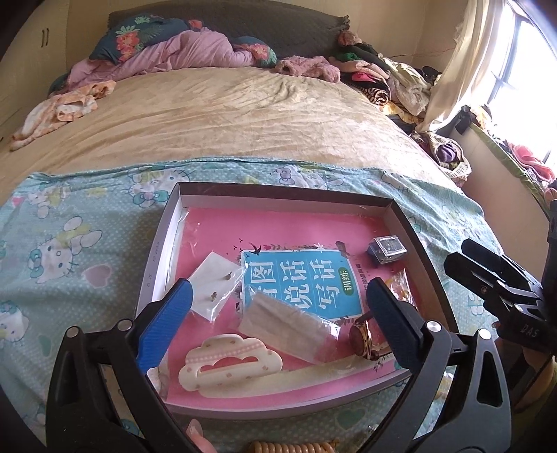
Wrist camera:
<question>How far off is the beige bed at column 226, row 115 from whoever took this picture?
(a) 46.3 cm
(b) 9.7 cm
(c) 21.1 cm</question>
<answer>(a) 46.3 cm</answer>
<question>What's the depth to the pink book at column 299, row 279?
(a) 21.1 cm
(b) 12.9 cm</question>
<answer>(a) 21.1 cm</answer>
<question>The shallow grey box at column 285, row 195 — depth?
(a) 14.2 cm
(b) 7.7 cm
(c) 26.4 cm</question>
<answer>(c) 26.4 cm</answer>
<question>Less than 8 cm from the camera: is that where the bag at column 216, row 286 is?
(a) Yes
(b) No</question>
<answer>(b) No</answer>
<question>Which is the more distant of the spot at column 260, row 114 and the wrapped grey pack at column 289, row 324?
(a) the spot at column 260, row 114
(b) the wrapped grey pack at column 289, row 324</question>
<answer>(a) the spot at column 260, row 114</answer>
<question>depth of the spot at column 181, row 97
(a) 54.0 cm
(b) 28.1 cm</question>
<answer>(a) 54.0 cm</answer>
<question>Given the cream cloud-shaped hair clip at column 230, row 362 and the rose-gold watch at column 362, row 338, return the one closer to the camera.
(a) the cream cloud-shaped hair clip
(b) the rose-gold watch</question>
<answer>(a) the cream cloud-shaped hair clip</answer>
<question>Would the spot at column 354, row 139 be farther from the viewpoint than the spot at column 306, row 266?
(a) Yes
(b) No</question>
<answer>(a) Yes</answer>
